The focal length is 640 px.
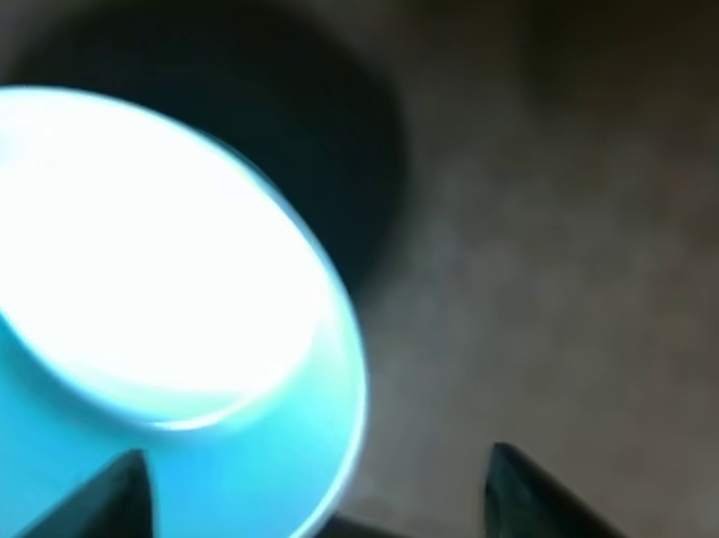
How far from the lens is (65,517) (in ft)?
0.234

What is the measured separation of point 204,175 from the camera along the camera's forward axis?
0.478 feet

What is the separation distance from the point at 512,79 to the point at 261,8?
0.195 ft

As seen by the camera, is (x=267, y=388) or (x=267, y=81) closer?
(x=267, y=81)

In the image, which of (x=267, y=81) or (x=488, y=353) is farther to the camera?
(x=488, y=353)

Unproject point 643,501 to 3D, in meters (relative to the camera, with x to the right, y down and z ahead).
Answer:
(0.085, 0.070, 0.197)

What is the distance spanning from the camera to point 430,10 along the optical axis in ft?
0.469

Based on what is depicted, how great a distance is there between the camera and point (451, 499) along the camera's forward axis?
0.196 meters

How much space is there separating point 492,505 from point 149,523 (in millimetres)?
52

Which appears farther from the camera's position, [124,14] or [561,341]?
[561,341]

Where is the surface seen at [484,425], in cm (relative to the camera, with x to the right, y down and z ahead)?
(3.6, 4.5, 18.6)

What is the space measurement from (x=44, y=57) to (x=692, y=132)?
15.3cm

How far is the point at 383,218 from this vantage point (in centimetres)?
16.1

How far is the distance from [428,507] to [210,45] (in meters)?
0.146

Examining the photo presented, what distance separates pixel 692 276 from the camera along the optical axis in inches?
6.65

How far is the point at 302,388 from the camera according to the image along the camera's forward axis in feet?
0.528

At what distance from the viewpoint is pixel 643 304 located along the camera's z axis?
0.563 feet

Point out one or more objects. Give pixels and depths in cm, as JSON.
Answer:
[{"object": "bowl", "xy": [57, 407], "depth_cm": 17.1}]
